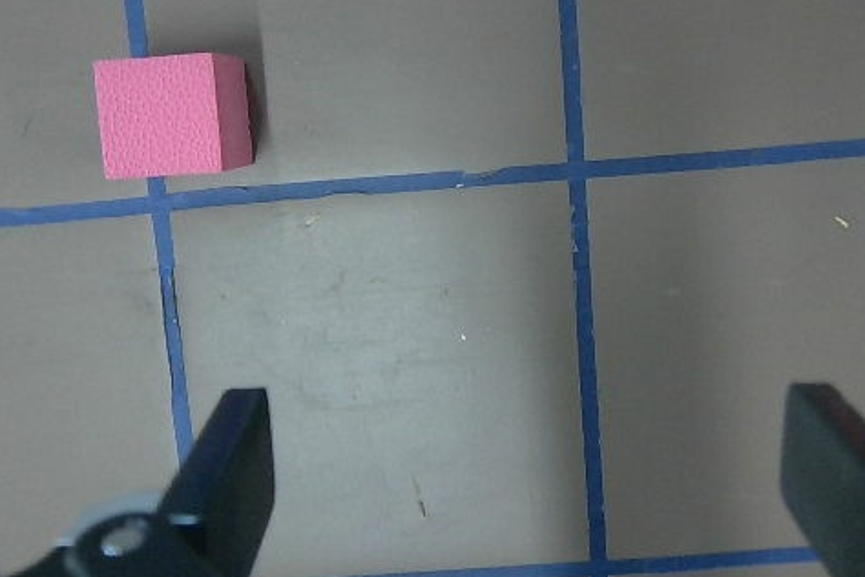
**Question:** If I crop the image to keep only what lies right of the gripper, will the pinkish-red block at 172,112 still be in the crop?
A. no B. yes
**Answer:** A. no

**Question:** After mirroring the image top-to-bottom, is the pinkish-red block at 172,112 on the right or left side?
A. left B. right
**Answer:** A. left

